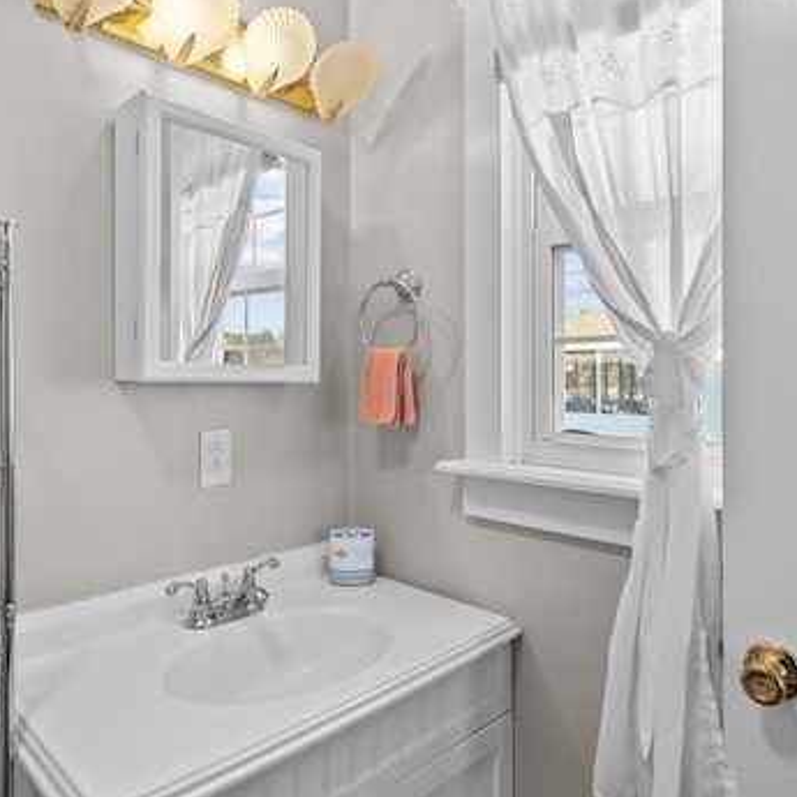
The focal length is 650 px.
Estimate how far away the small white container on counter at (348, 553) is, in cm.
161.5
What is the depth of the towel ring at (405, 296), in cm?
163.7
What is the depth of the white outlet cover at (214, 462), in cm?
149.4
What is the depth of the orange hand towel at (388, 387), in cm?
157.5
